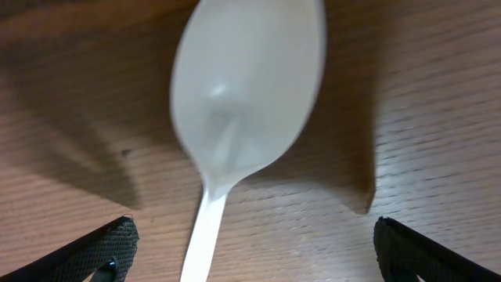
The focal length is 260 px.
Q1. Which vertical way does the arm shift, in its camera's picture, to aim straight at the white plastic spoon?
A1. Move the hand up.

Q2. How far must the end effector move forward until its tips are level with the white plastic spoon?
A2. It's 0.8 cm.

